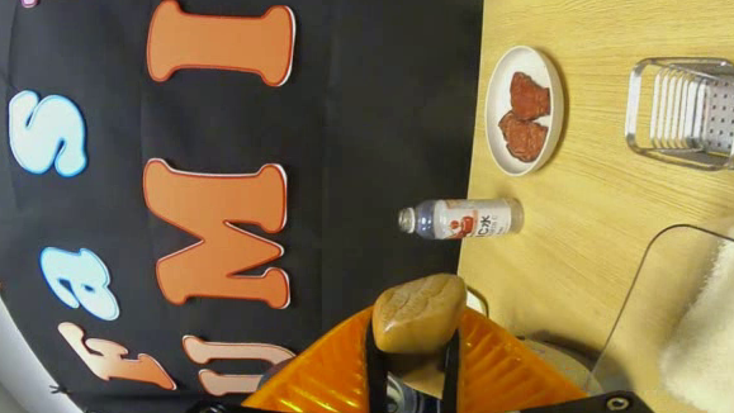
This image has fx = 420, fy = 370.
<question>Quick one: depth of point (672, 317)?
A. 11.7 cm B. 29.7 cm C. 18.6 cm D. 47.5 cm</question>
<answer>B.</answer>
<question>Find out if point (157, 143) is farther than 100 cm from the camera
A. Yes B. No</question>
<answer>B.</answer>
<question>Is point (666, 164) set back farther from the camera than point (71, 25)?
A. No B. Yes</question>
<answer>A.</answer>
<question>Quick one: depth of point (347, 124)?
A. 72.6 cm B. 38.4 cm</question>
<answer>A.</answer>
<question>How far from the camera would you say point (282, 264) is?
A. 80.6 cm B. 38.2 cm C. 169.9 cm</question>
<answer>A.</answer>
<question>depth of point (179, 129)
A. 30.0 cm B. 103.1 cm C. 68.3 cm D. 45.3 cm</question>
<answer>C.</answer>
